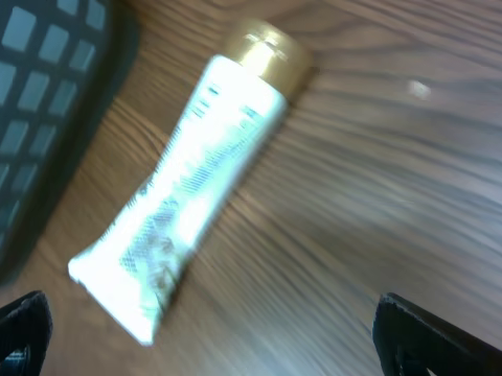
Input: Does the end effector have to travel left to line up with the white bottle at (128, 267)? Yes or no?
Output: Yes
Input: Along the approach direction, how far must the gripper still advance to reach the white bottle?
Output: 10.1 centimeters
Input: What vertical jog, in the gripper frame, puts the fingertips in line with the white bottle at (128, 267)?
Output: Down by 6.4 centimeters
